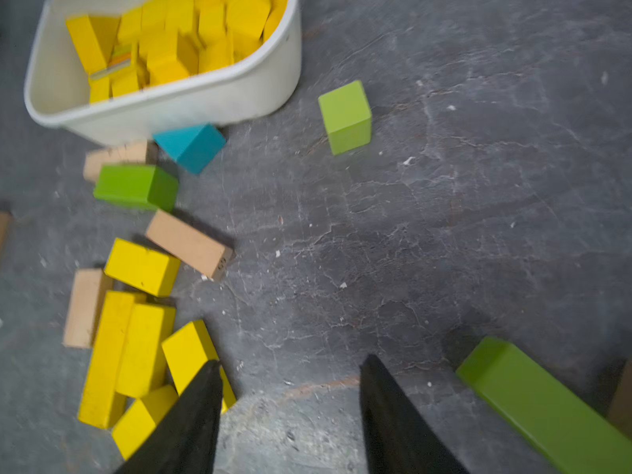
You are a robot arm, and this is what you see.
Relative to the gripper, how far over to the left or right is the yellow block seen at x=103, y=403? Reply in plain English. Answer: Roughly 13.9 cm to the left for the yellow block seen at x=103, y=403.
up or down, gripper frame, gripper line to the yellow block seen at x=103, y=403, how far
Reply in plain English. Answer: About 11.0 cm down.
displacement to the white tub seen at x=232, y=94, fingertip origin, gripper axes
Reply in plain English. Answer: Looks like 4.2 cm to the left, 8.3 cm up and 14.9 cm forward.
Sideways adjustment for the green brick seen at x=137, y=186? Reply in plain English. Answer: 12.5 cm to the left or so.
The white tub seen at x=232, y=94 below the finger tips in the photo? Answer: No.
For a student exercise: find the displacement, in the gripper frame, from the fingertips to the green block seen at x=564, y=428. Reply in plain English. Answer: You'd move 12.2 cm to the right, 3.8 cm down and 0.7 cm forward.
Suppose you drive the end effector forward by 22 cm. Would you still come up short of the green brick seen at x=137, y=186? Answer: no
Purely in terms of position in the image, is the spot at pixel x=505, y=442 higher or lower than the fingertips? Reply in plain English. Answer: The spot at pixel x=505, y=442 is lower in the image.
